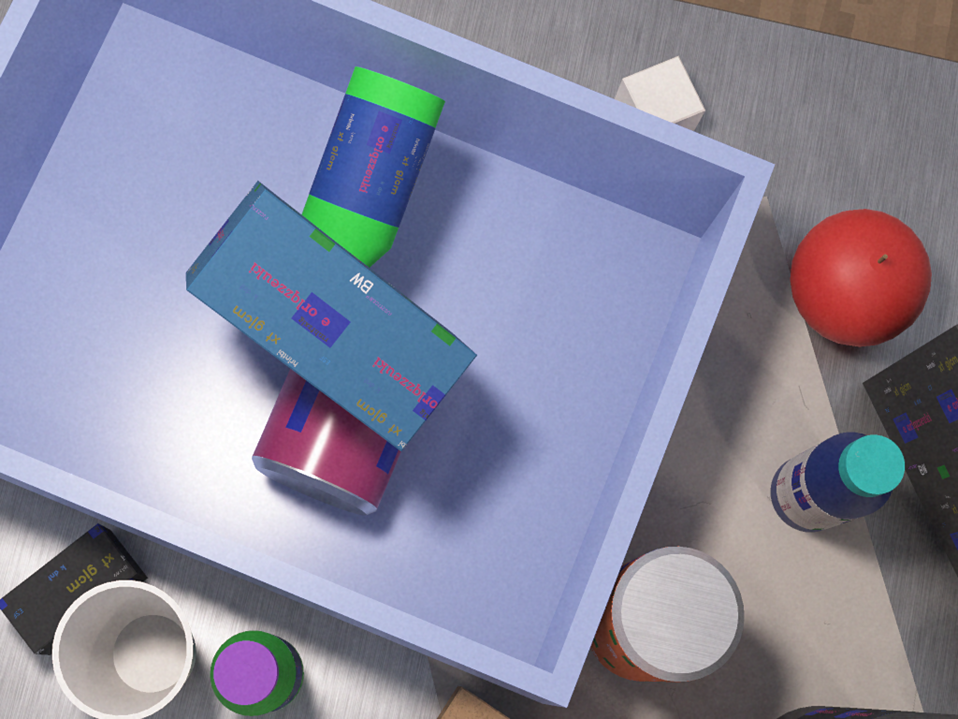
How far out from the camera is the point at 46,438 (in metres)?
0.881

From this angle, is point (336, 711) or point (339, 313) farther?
point (336, 711)

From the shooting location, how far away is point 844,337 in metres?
0.878

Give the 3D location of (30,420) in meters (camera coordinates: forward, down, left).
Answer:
(0.882, 0.035, 0.255)

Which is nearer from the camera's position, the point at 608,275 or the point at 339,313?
the point at 339,313

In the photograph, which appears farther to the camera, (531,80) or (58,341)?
(58,341)

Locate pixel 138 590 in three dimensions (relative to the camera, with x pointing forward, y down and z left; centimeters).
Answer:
(78.1, 11.6, 17.1)

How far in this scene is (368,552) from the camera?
34.58 inches

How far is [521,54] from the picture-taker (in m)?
0.947

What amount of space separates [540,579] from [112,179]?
342mm

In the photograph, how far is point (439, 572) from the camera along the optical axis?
0.878 meters

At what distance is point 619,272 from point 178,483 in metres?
0.284

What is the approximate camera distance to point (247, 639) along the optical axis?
76.6 centimetres

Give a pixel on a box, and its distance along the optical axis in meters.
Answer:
(65,584), 0.828 meters

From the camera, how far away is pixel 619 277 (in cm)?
91.9

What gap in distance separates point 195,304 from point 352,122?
169mm

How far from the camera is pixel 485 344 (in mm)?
906

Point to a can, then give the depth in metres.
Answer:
(670, 618), 0.762 metres

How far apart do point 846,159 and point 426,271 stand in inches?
10.48
